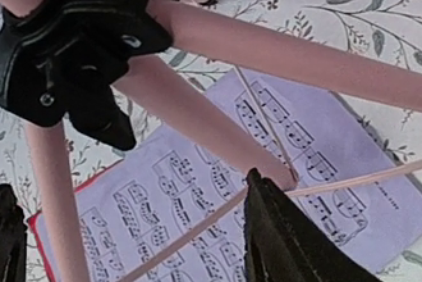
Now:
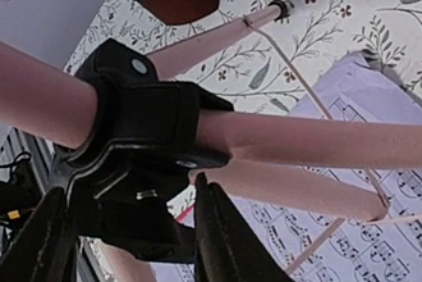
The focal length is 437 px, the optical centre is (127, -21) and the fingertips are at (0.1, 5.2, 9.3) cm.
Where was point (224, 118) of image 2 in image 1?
[171, 6]
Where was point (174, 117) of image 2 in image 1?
out of view
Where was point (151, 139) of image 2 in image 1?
[106, 1]
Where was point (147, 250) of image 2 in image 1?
[83, 121]
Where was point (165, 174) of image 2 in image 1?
[108, 52]
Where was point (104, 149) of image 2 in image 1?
[57, 13]
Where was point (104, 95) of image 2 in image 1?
out of view
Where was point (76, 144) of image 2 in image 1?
[28, 8]
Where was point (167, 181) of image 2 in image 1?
[109, 59]
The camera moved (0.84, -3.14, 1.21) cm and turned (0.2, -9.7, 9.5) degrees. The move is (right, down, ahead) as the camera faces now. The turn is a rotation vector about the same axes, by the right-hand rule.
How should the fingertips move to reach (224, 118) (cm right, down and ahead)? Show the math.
Match in image 1: (171, 6)
Lens distortion: large, but it has little effect on this depth
With the camera's turn undone = (171, 6) rotated by (-0.2, 9.7, -9.5) degrees = (252, -6)
Disparity in y = -6 - 118 = -124 px
Pixels from centre = -6 - (-21) = 15 px
Depth = (focal length × move down - pixels from centre × move ahead) / disparity = (437 × (-3.14) - 15 × 1.21) / (-124) = (-1372.18 - 18.15) / (-124) = -1390.33 / (-124) = 11.2 cm
Right of the camera ≈ 2.6 cm
Down from the camera ≈ 3.7 cm
From the fingertips = (right, down, depth) - fingertips = (2.6, 3.7, 11.2) - (0.1, 5.2, 9.3) = (2.5, -1.5, 1.9) cm
Between the fingers? no
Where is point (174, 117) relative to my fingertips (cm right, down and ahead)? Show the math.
Match in image 1: out of view, so can't triangulate
Depth by eye ≈ 9.7 cm
Right of the camera = (x - centre x) × depth / focal length = (174 - 127) × 9.7 / 437 = 1.0 cm
Down from the camera = (y - centre y) × depth / focal length = (117 - (-21)) × 9.7 / 437 = 3.1 cm
From the fingertips = (right, down, depth) - fingertips = (1.0, 3.1, 9.7) - (0.1, 5.2, 9.3) = (0.9, -2.1, 0.4) cm
Between the fingers? maybe
